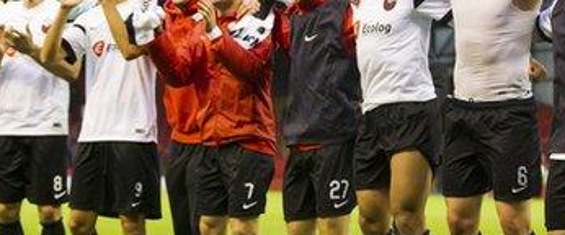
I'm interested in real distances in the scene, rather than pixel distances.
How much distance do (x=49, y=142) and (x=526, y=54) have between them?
3.72m

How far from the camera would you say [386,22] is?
32.5 ft

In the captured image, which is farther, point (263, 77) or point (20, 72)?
point (20, 72)

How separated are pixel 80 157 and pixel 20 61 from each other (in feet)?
3.47

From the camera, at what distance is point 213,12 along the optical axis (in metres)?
9.87

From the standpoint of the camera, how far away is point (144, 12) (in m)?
10.1

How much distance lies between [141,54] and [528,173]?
2.42 metres

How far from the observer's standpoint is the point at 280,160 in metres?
46.8

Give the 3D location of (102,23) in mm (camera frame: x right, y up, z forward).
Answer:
(-1173, 610, 11499)

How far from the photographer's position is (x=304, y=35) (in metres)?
10.1

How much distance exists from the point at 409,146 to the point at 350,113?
0.42 m

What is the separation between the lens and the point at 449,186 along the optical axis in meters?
9.86

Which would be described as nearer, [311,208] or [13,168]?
[311,208]

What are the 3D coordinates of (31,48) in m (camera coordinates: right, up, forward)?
(-1.58, 0.44, 11.13)

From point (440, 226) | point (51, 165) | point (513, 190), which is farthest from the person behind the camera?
point (440, 226)

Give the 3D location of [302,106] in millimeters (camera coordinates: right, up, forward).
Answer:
(115, 60, 9968)

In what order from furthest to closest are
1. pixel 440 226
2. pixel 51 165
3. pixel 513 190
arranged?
pixel 440 226
pixel 51 165
pixel 513 190

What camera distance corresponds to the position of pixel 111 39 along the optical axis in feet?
37.4

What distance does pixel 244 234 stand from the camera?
33.0ft

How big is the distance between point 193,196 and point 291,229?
74cm

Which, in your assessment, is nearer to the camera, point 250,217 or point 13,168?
point 250,217

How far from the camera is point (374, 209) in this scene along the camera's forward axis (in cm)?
992

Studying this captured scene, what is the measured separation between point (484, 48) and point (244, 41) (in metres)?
1.36
